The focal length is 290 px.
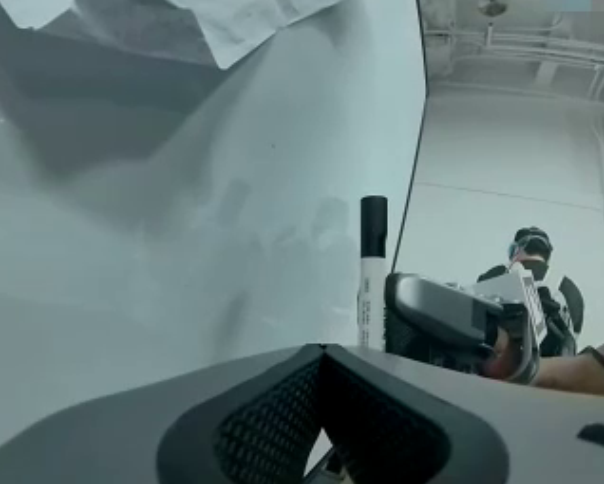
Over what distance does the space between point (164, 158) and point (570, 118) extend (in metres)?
2.893

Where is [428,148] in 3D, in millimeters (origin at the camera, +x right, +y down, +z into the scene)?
(1041, -753, 2144)

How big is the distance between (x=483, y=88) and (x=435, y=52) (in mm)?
566

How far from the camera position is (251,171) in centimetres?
15.3

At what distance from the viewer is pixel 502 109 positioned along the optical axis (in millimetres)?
1926

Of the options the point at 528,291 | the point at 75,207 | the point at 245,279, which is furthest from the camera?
the point at 528,291

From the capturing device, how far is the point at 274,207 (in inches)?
7.08

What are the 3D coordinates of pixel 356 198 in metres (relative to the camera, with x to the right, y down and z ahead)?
(0.061, -0.049, 0.316)

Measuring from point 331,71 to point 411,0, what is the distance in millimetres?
395

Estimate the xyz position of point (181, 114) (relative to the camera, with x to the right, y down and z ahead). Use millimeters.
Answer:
(-50, -51, 105)

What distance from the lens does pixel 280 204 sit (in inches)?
7.28

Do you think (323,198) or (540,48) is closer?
(323,198)

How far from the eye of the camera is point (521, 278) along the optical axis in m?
0.202

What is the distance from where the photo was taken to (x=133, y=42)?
2.48 inches

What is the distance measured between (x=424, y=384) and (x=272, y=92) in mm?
156

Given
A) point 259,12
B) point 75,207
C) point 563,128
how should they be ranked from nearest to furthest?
point 75,207 < point 259,12 < point 563,128

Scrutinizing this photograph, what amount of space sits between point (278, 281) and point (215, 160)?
0.341 feet

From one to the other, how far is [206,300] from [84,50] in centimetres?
12.0

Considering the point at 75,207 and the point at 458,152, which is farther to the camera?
the point at 458,152

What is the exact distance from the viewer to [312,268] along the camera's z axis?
0.252m

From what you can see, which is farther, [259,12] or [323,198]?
[323,198]

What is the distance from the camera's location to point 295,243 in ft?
0.701

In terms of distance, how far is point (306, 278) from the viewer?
0.246 meters
